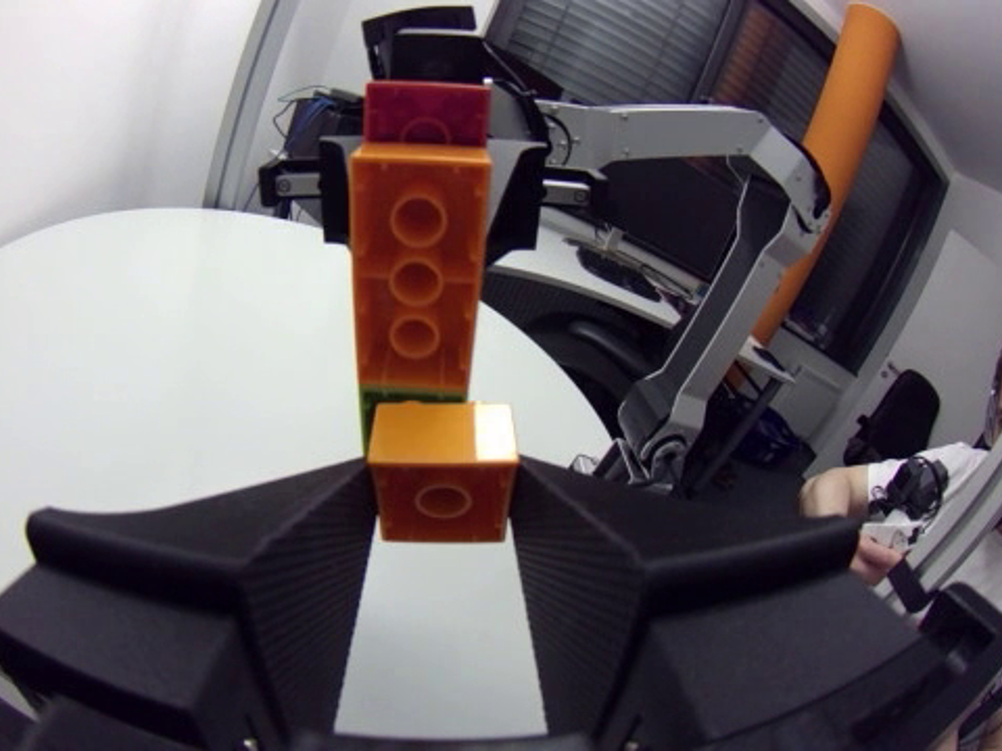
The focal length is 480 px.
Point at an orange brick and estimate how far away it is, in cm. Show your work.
Position in the image: (441, 445)
Opposite edges: (372, 472), (514, 472)
Size in pixels = 514 − 372 = 142 px
True size ≈ 2.8 cm
Distance from the camera = focal length × true size / size in pixels = 480 × 2.8 / 142 = 9.5 cm
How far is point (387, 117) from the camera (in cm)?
11.0
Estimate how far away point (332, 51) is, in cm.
174.4
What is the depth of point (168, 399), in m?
0.423
